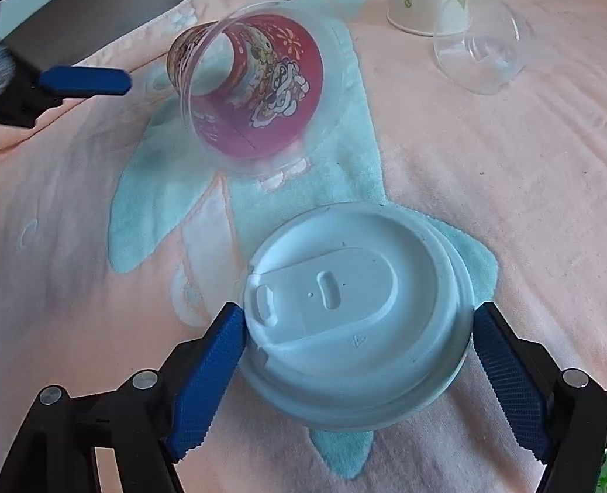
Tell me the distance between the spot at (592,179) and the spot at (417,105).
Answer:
114 millimeters
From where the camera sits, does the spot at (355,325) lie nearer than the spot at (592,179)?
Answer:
yes
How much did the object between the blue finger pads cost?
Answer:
Can't tell from the photo.
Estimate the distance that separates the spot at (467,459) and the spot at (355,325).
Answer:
71 millimeters
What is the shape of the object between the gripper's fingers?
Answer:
It is round.
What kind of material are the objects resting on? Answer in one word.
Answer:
Fabric
